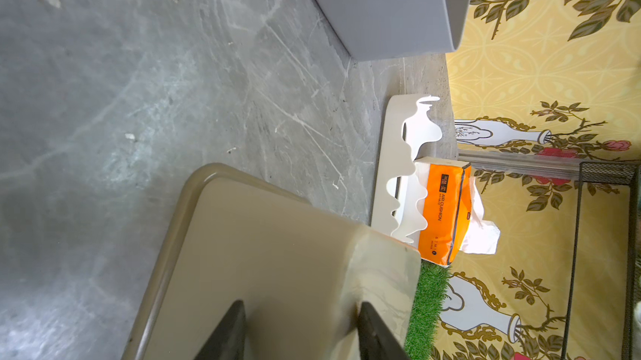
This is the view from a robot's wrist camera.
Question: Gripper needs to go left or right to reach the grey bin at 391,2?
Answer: The lateral correction needed for the grey bin at 391,2 is to the right.

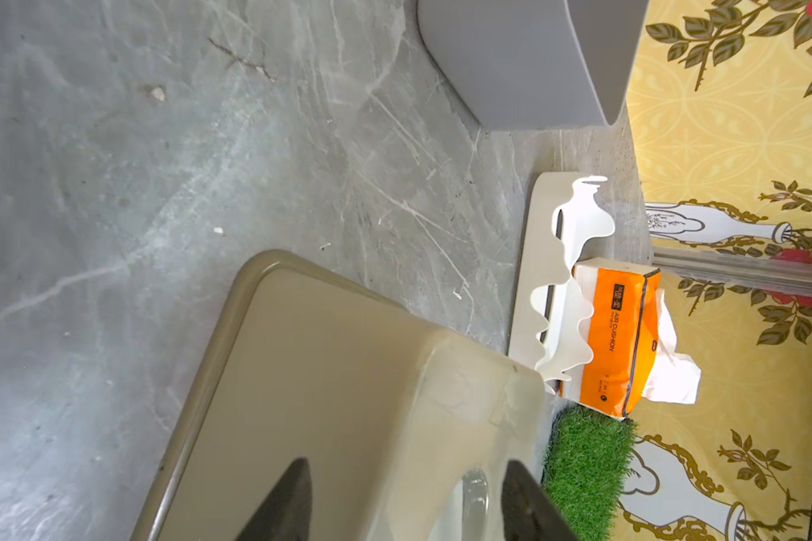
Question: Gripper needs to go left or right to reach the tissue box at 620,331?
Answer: The lateral correction needed for the tissue box at 620,331 is to the right.

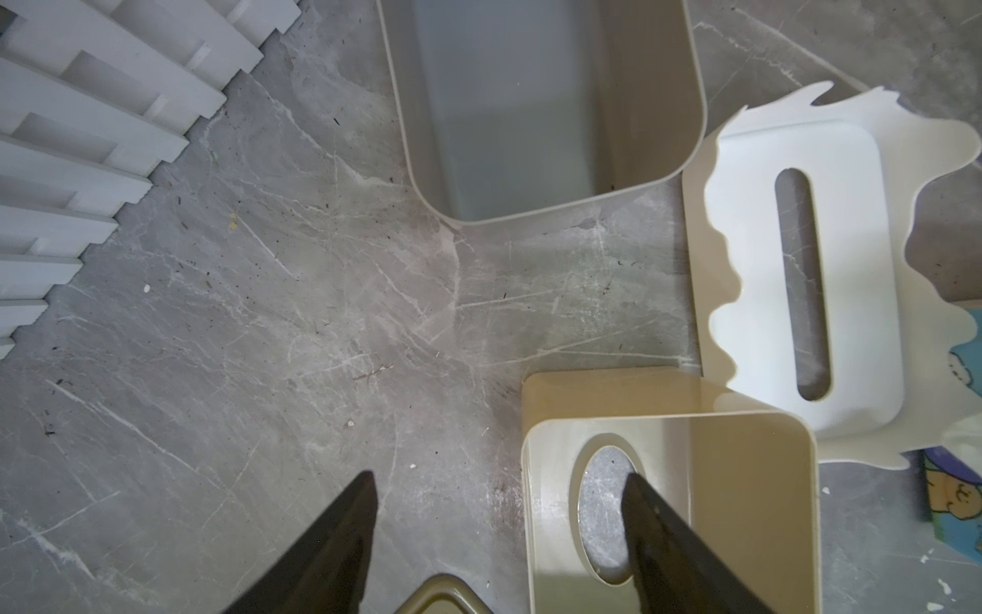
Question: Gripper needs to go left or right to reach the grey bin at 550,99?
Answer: The lateral correction needed for the grey bin at 550,99 is to the right.

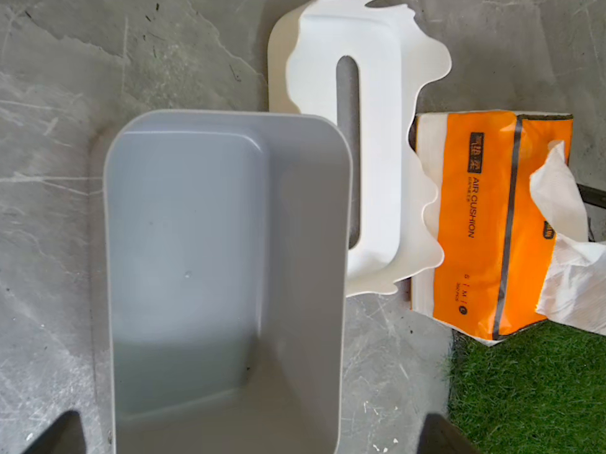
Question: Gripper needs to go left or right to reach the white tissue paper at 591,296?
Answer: The lateral correction needed for the white tissue paper at 591,296 is to the right.

